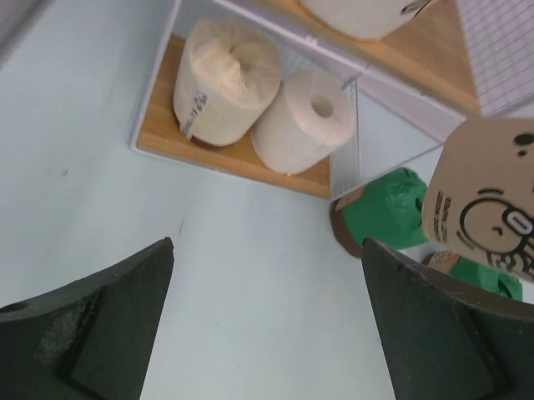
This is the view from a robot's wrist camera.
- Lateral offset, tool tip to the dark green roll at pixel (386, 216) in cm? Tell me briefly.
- 15.7 centimetres right, roughly.
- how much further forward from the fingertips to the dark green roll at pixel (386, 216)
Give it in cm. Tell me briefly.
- Approx. 17.8 centimetres.
